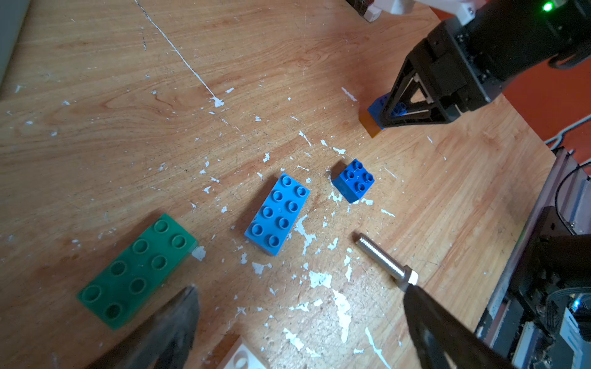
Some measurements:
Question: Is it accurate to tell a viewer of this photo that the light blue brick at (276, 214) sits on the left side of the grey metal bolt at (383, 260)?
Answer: yes

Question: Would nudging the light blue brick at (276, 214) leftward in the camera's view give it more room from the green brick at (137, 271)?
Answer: no

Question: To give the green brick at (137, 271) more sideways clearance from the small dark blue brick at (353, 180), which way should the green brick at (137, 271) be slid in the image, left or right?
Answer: left

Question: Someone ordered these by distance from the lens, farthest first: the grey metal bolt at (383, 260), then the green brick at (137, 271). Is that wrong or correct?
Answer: correct

